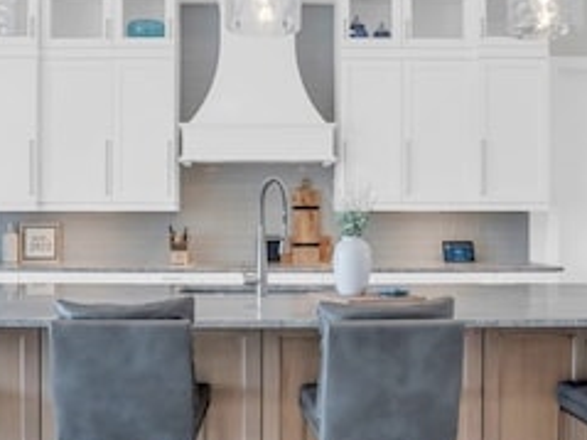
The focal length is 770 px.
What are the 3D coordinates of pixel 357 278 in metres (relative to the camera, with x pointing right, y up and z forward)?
(0.24, -0.22, 2.90)

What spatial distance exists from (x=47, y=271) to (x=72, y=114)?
41.9 inches

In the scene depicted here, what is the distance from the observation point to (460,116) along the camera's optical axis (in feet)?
17.2

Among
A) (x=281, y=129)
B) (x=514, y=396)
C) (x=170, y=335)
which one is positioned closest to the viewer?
(x=170, y=335)

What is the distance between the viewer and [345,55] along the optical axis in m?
5.22

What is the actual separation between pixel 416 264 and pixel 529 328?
287 cm

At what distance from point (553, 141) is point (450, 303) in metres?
3.71

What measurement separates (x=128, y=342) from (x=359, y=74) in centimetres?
340

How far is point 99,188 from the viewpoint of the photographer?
5129 mm

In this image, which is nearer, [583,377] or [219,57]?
[583,377]

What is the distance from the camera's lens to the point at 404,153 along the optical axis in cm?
522

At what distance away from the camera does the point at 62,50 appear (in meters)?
5.10

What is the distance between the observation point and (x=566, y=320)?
2527 millimetres

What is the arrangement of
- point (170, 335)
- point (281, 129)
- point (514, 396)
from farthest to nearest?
point (281, 129), point (514, 396), point (170, 335)

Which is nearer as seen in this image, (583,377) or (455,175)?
(583,377)

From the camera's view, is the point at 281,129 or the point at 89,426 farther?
the point at 281,129

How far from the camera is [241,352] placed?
2766 millimetres

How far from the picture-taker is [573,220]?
572cm

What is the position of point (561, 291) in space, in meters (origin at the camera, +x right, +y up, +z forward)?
(1.14, -0.30, 3.35)

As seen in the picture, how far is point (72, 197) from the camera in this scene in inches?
202

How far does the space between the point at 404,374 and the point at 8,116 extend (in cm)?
377

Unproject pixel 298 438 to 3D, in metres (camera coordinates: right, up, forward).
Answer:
(0.01, -0.79, 2.78)

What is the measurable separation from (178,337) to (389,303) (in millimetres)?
640
